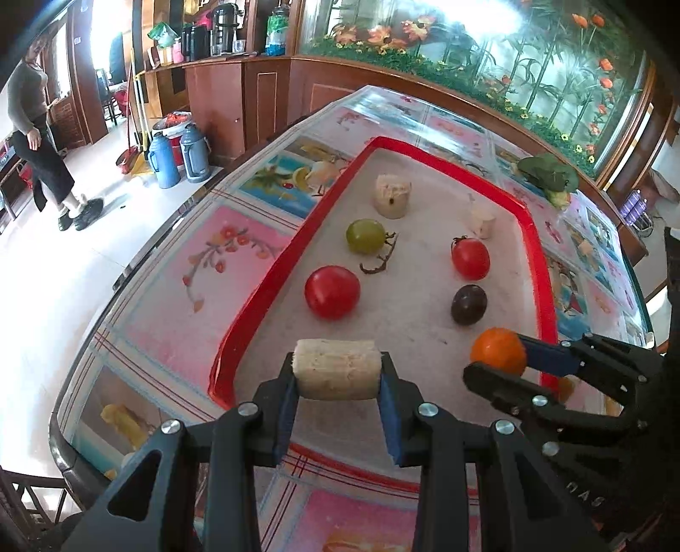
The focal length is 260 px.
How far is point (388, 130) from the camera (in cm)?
32.9
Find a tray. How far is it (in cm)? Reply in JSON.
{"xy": [402, 311], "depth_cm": 16.6}
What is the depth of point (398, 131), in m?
0.336
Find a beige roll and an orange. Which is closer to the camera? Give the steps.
Beige roll: at (331, 370), depth ≈ 9.6 cm
Orange: at (497, 347), depth ≈ 11.7 cm
Depths: 9.6 < 11.7
Answer: beige roll
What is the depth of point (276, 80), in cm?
96.5
